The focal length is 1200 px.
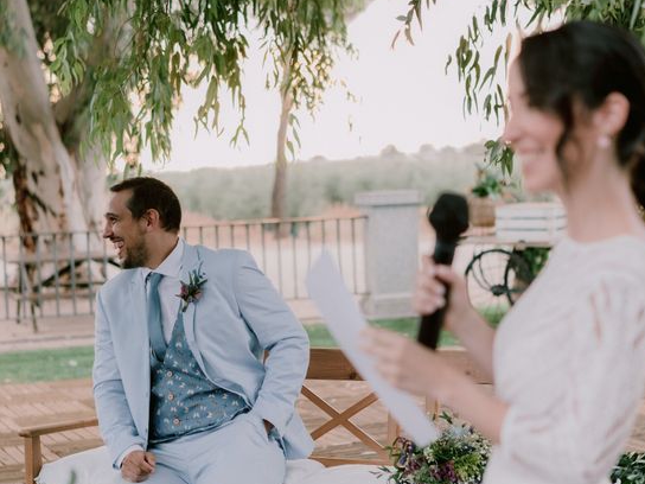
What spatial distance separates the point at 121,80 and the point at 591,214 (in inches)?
156

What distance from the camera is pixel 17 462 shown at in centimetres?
745

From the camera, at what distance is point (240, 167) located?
38552 mm

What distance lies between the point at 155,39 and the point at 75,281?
8.92 m

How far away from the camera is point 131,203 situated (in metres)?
4.51

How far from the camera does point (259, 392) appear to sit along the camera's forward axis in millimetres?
4374

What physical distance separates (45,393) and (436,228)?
865 cm

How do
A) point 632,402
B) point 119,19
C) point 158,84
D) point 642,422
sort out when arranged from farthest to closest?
point 119,19, point 642,422, point 158,84, point 632,402

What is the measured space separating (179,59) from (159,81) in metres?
0.23

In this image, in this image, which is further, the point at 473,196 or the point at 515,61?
the point at 473,196

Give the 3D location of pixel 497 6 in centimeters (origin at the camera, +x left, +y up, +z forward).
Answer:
(-65, 87, 449)

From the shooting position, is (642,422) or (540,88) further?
(642,422)

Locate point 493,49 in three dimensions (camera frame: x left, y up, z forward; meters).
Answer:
(-0.69, 0.77, 4.85)

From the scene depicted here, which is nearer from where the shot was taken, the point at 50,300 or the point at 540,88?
the point at 540,88

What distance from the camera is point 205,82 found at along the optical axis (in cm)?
664

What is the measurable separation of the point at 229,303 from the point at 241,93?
88.5 inches

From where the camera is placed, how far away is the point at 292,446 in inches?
176

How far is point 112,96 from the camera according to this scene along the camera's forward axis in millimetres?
5418

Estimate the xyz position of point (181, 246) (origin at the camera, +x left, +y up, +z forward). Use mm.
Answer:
(540, -16, 4617)

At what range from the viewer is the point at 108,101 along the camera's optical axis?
542 centimetres

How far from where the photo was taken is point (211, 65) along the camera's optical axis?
608cm

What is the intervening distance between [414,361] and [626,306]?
30 cm

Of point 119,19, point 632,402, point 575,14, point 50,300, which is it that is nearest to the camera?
point 632,402
